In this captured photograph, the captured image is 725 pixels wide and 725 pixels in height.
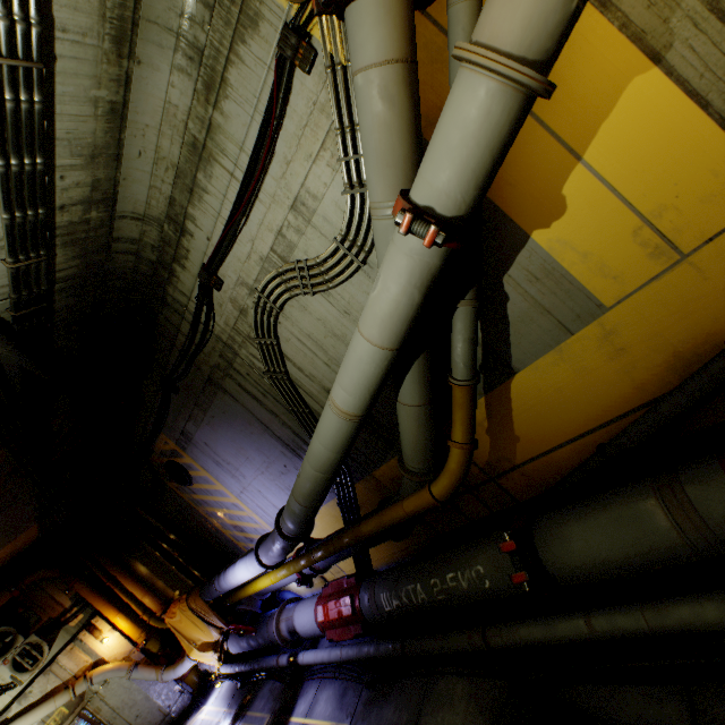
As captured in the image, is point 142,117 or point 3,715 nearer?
point 142,117

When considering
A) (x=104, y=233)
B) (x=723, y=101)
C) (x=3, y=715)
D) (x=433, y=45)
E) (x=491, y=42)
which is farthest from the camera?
(x=3, y=715)

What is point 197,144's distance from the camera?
435 cm

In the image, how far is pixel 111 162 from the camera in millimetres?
4324

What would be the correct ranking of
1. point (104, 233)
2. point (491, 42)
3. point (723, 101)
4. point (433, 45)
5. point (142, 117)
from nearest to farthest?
point (491, 42), point (723, 101), point (433, 45), point (142, 117), point (104, 233)

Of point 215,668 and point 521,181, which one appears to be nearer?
point 521,181

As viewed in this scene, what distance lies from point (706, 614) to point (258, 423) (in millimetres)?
5991

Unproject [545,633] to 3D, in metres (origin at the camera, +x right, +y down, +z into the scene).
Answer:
(1.78, 2.64, 3.53)

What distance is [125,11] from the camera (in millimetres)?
3348

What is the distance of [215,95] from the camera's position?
397cm

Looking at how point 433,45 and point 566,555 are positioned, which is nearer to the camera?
point 433,45

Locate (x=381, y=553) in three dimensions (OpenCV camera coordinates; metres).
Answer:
(0.37, 3.74, 7.09)

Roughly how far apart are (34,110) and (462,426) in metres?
4.98

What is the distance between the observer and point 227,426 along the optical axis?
7133mm

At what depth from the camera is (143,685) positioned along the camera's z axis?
11.2m

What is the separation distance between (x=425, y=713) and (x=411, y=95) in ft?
21.0

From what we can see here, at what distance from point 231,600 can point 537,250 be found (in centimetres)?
1002

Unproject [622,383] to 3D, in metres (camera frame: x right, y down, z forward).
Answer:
(2.65, 0.21, 3.70)

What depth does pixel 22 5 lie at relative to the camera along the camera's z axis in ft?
8.84

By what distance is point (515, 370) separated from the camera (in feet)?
13.5

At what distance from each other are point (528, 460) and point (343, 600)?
407cm

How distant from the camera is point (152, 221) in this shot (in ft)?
17.1

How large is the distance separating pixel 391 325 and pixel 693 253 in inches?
100
